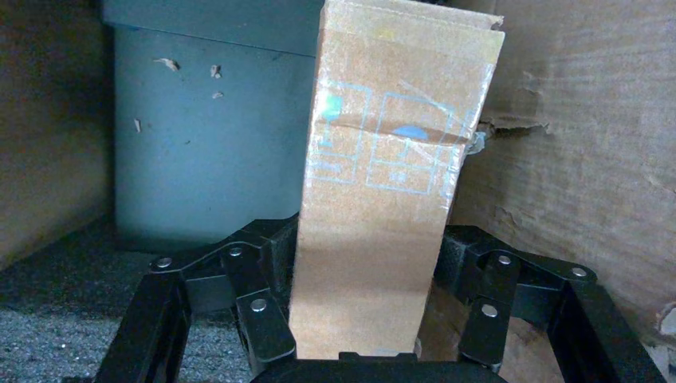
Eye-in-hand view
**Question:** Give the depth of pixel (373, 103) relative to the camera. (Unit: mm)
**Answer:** 112 mm

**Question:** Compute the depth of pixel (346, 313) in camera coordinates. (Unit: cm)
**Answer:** 13.3 cm

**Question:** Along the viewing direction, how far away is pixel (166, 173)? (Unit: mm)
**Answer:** 318 mm

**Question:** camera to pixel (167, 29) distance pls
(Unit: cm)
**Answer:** 27.6 cm

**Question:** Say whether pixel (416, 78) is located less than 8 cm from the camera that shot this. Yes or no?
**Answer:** no

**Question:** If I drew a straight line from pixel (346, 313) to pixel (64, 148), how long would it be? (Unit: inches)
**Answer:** 10.5 in

